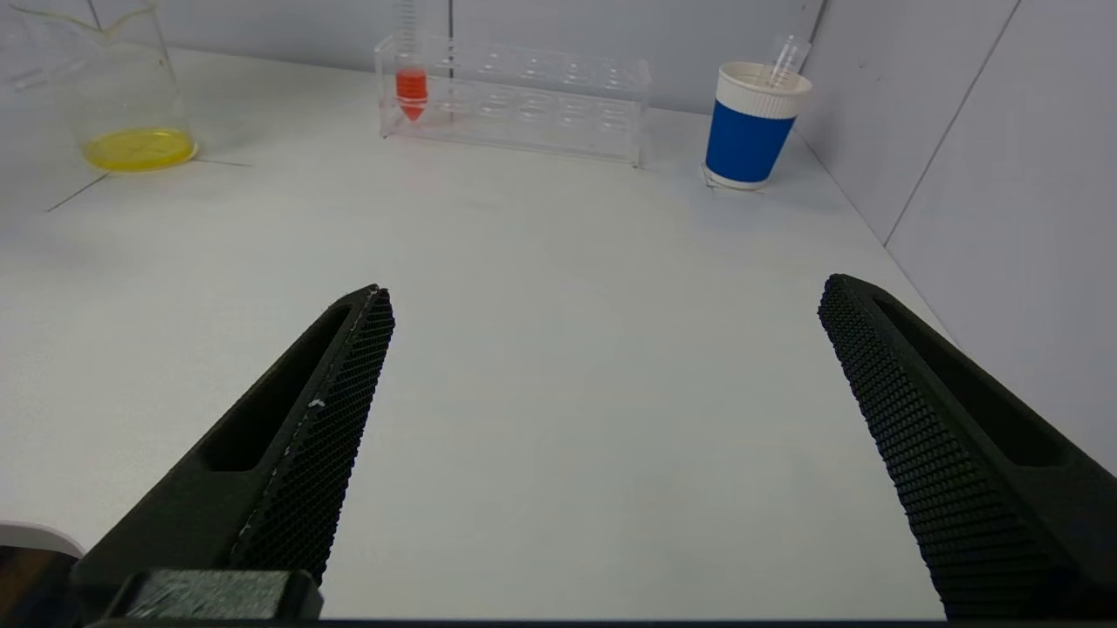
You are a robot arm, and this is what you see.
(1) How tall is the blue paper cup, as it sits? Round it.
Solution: 4 inches
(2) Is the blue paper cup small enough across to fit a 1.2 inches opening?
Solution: no
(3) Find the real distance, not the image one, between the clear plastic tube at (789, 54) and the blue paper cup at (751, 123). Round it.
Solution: 9 inches
